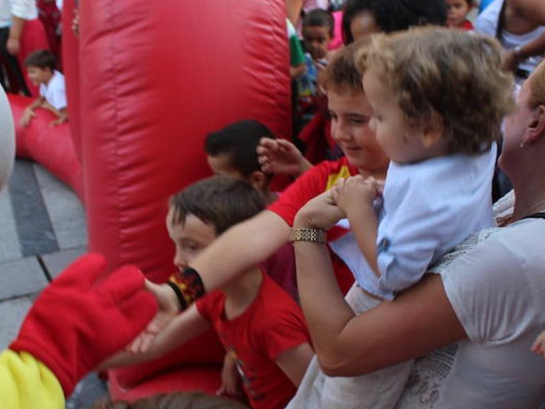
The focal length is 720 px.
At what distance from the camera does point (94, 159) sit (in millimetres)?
2404

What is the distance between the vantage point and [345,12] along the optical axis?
2.33 meters

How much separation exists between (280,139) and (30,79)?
140 inches

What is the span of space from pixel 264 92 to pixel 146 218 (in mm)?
576

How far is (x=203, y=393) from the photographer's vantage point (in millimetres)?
958

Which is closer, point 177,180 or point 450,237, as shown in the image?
point 450,237

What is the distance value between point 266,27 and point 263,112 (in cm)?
28

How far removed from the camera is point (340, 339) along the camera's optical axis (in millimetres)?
1272

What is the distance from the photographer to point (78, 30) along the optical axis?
8.85 ft

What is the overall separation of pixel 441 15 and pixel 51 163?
320 cm

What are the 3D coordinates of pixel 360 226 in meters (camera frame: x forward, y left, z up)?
(1.31, -0.16, -0.04)

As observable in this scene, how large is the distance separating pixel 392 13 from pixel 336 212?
0.99 meters

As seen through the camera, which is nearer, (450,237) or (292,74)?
(450,237)

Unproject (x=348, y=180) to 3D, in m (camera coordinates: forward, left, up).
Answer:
(1.40, -0.14, 0.05)

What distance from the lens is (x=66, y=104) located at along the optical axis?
4756mm

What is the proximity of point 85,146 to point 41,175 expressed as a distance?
2629 millimetres

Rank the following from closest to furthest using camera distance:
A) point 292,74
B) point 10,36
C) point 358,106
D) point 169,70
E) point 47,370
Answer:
point 47,370 < point 358,106 < point 169,70 < point 292,74 < point 10,36

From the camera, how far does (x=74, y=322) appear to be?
98 cm

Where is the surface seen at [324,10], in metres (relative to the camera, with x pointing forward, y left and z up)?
(3.58, -0.25, 0.94)

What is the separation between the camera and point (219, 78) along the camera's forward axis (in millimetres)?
2317

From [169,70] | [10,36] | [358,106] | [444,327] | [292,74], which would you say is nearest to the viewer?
[444,327]

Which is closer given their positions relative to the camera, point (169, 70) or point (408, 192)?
point (408, 192)

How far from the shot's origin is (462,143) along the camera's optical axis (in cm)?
125
